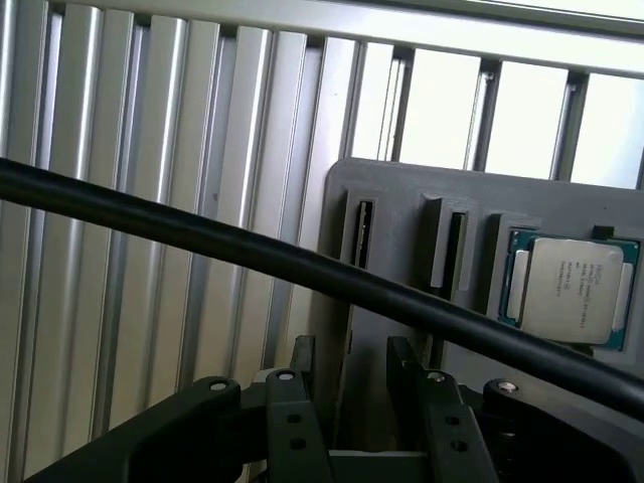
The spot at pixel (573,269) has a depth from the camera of 16.1cm.
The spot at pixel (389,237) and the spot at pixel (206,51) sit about 12.0cm from each other.
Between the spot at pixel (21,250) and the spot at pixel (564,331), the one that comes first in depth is the spot at pixel (564,331).
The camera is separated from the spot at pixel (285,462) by 7.0cm.
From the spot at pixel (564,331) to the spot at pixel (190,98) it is 19.4cm.
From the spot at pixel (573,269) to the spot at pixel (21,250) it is 25.1cm.
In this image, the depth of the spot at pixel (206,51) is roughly 18.2cm.
